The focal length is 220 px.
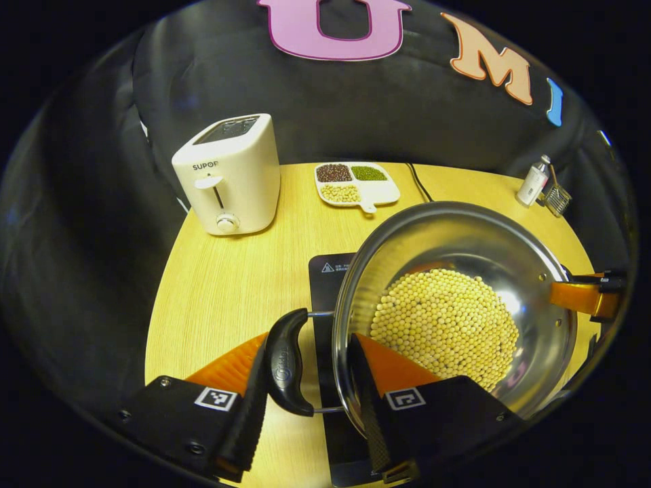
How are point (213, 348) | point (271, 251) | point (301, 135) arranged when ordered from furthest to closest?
point (301, 135) > point (271, 251) > point (213, 348)

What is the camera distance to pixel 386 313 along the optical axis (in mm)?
185

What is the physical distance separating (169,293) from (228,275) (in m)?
0.10

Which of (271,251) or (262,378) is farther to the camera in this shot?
(271,251)

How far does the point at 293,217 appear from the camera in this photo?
14.09 inches

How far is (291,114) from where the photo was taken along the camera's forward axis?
0.36 meters

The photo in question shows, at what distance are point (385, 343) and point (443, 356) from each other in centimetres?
6.3

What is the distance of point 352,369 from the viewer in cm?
10.5

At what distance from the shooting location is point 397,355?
10.5 centimetres

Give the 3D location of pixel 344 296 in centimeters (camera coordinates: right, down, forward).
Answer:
(1.2, 3.8, 13.3)

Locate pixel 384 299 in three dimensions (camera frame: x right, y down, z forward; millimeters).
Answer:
(56, 59, 192)

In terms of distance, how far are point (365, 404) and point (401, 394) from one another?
2.6 centimetres

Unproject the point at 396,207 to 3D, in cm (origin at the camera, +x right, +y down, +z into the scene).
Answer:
(13.2, -7.7, 38.3)

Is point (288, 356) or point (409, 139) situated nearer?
point (288, 356)

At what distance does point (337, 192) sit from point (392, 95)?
275mm

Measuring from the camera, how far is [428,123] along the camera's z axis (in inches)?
15.04

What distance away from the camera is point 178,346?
0.658 ft

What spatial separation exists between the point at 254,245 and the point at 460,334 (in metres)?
0.30

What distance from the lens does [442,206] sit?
17.5 cm

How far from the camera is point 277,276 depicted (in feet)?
0.93

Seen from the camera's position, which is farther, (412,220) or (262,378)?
(412,220)

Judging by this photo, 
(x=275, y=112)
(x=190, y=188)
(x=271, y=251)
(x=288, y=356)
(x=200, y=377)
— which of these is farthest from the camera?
(x=275, y=112)

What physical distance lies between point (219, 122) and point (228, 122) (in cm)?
2.1
